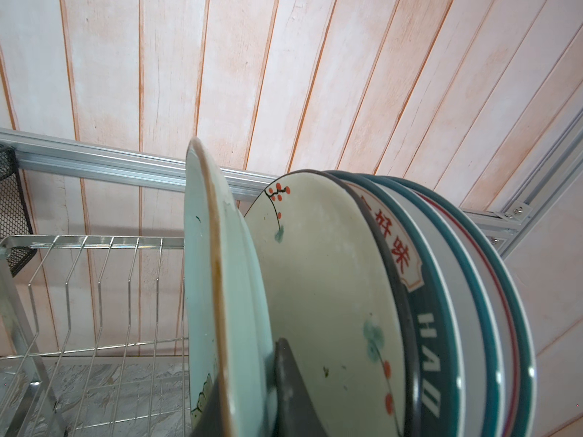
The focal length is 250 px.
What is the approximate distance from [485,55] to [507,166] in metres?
0.19

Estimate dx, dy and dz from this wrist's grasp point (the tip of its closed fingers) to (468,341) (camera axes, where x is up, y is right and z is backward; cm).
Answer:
(0.6, 8.1, -1.0)

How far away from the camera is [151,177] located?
11.07 inches

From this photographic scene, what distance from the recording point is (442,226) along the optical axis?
0.13m

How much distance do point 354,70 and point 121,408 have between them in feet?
1.25

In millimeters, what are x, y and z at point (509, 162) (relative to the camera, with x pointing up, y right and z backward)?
(89, 359, -468)

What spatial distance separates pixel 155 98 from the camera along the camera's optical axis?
0.28 meters

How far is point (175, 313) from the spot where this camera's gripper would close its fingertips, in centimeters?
42.2

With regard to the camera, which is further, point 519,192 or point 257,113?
point 519,192

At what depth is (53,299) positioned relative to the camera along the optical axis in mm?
357

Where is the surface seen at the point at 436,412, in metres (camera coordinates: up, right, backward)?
(-0.049, 0.039, -0.074)

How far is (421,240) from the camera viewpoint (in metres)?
0.12

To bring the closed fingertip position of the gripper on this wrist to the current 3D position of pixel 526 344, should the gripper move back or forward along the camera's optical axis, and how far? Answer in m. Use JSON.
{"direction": "forward", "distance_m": 0.021}

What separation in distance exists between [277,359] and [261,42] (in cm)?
32.0

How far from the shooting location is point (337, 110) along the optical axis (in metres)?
0.35

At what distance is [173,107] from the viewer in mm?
289

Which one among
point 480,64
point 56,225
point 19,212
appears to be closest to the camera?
point 19,212

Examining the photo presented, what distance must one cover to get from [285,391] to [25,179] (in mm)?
415

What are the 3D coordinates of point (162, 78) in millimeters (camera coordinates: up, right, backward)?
(159, -156, -271)

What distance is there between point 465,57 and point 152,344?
676mm

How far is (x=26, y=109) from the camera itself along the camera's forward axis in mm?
241

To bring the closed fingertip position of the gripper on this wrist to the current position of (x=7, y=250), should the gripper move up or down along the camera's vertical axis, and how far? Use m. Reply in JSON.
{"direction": "up", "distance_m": 0.023}

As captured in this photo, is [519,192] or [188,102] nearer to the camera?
[188,102]

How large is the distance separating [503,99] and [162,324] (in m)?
0.66

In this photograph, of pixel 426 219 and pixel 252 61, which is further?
pixel 252 61

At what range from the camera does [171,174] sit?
29.0 cm

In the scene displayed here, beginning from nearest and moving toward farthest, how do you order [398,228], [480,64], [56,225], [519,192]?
[398,228]
[56,225]
[480,64]
[519,192]
